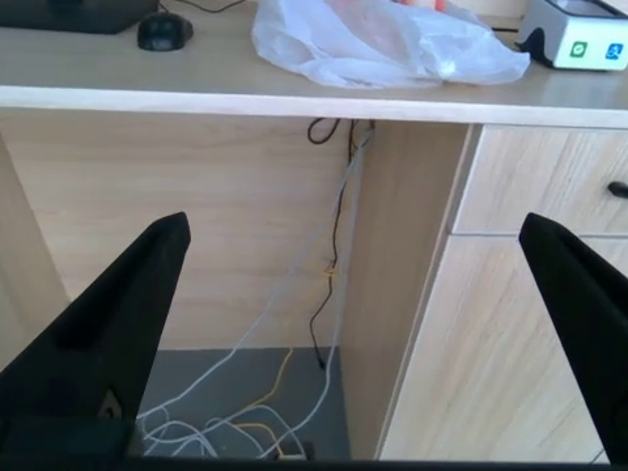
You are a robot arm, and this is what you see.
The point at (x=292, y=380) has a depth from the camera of 114.8 centimeters.
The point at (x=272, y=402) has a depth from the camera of 110.8 centimeters.
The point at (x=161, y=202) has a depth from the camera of 93.4 centimeters.
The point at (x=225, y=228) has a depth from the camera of 97.9 centimeters.
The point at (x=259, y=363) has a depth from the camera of 117.9 centimeters.
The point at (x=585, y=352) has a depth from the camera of 9.4 centimeters.
